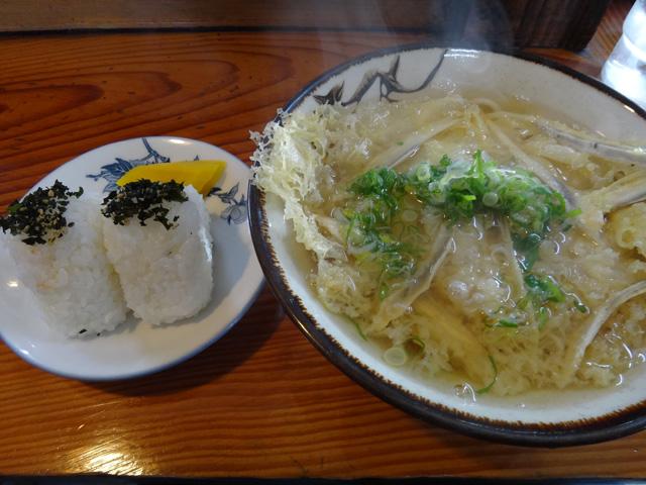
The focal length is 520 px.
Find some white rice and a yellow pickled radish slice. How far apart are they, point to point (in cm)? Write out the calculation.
White rice: pixel (165, 262), depth ≈ 22.6 cm
Yellow pickled radish slice: pixel (180, 174), depth ≈ 27.6 cm
Gap in the image plane ≈ 4.5 cm
Depth gap = 27.6 - 22.6 = 5.0 cm
Distance = sqrt(gap in the image plane^2 + depth gap^2) = sqrt(4.5^2 + 5.0^2) = 6.7 cm
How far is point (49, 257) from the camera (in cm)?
21.7
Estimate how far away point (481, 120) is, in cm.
26.2
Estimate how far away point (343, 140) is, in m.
0.253
